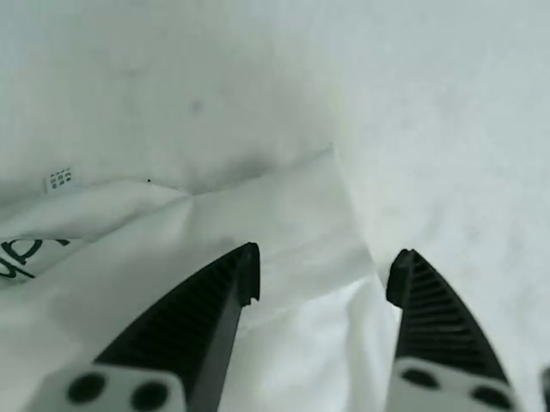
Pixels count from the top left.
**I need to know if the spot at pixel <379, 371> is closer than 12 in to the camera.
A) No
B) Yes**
B

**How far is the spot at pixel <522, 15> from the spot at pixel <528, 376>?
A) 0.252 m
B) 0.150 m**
B

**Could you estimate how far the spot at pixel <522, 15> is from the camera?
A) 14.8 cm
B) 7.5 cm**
A

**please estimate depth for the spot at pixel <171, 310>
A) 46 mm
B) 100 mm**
B

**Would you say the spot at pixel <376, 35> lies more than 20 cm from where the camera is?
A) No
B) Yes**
A

